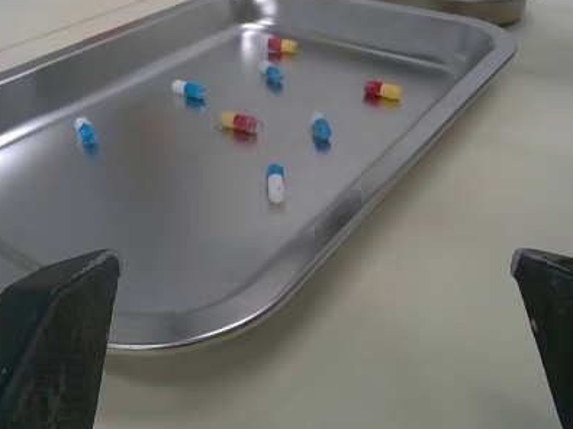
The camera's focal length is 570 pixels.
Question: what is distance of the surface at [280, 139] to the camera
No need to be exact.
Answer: About 28 centimetres from the camera.

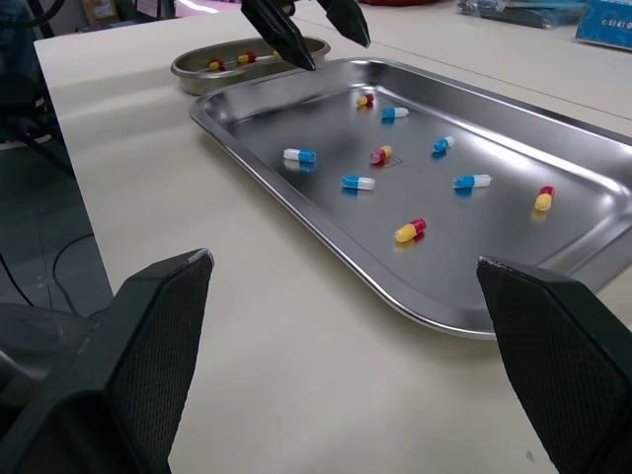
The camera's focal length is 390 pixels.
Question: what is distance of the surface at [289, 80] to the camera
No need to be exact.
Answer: About 36 centimetres from the camera.

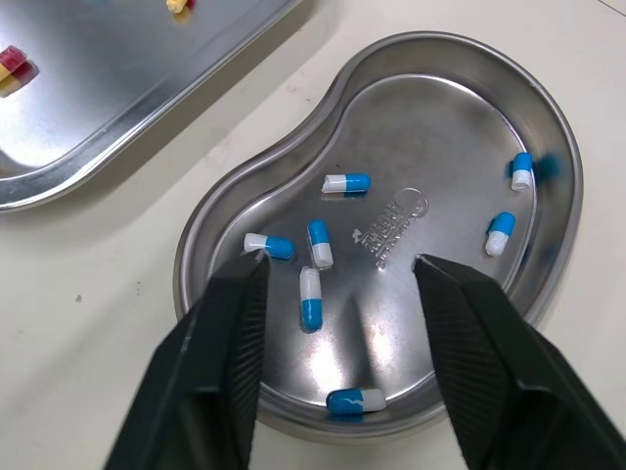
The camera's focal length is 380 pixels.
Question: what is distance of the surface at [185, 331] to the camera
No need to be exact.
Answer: About 7 centimetres from the camera.

